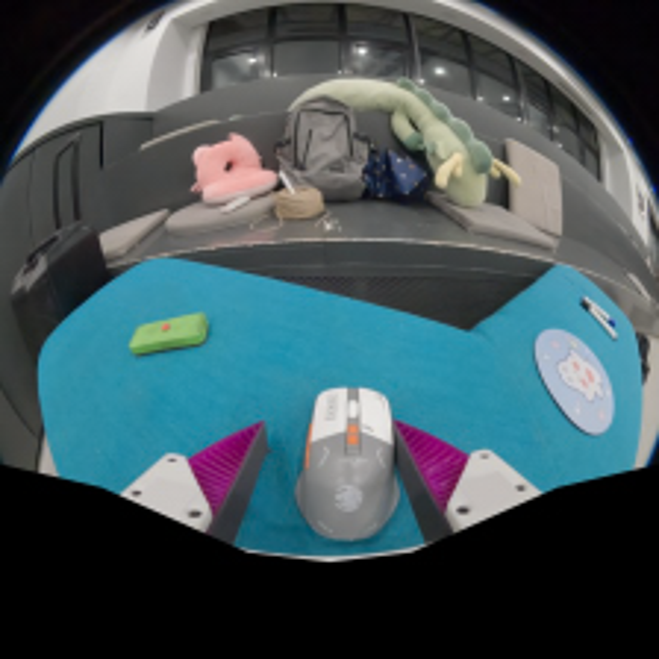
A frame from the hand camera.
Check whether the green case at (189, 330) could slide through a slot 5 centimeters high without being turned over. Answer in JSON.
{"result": true}
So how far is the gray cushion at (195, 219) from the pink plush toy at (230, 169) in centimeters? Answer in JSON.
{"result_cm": 34}
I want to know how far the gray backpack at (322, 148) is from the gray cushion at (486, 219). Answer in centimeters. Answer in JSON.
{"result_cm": 62}
